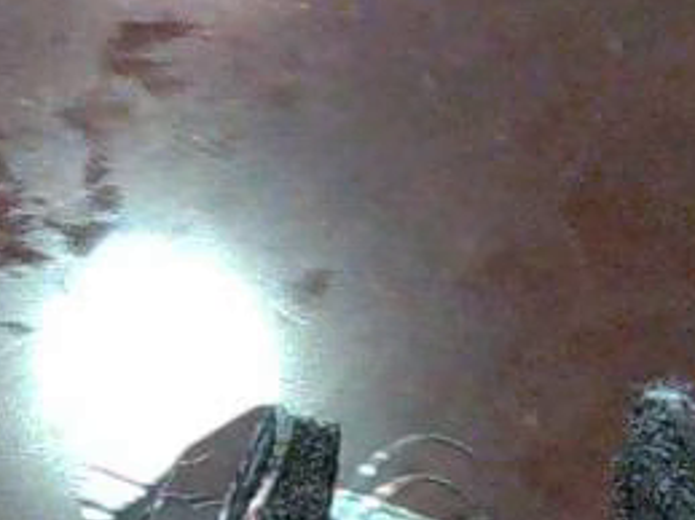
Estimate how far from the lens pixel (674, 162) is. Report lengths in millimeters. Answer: 173 mm
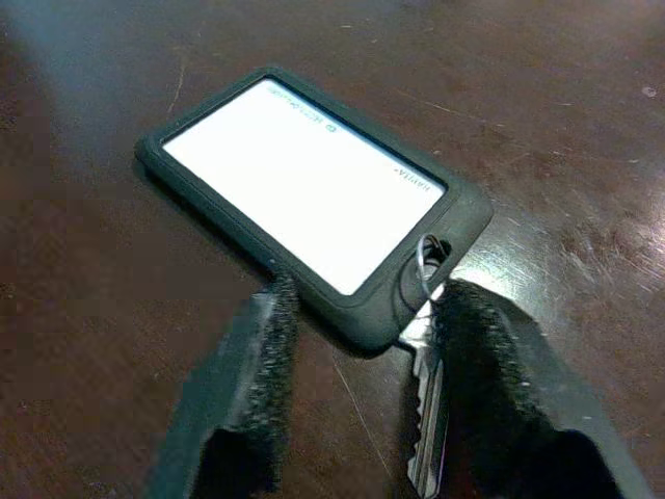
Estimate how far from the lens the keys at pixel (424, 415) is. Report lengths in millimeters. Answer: 99 mm
